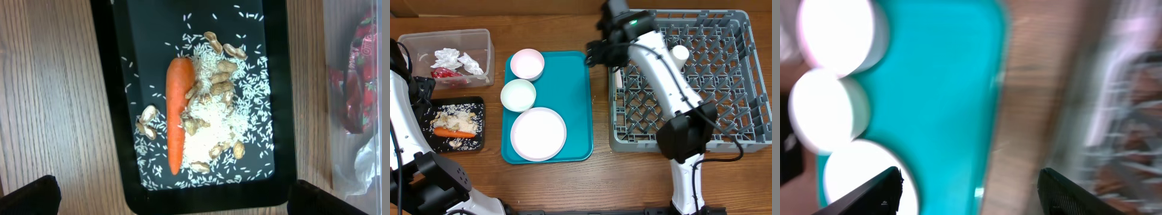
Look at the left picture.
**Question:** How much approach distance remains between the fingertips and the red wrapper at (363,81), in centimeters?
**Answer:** approx. 14.5 centimeters

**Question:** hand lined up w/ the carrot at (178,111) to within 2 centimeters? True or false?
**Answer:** false

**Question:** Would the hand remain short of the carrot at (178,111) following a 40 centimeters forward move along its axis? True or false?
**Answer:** false

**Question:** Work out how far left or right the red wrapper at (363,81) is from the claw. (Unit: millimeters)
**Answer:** right: 182 millimeters

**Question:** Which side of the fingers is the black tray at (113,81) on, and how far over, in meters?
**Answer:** left: 0.071 meters

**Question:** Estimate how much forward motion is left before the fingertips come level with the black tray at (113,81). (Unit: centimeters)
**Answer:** approx. 19.1 centimeters

